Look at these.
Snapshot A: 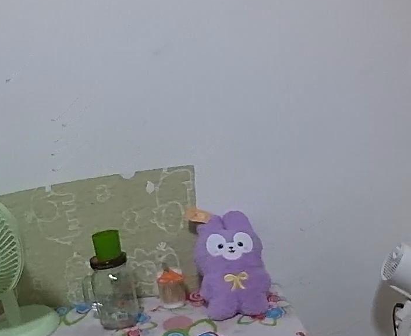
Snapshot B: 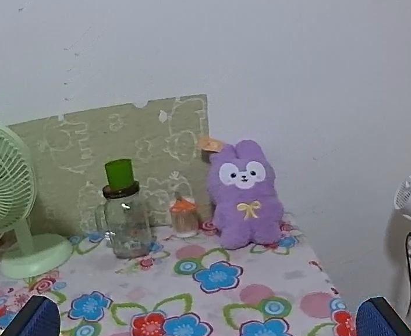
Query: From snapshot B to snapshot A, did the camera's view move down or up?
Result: Up
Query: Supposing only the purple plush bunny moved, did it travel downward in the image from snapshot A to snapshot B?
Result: No
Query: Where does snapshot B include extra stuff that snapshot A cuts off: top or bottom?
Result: Bottom
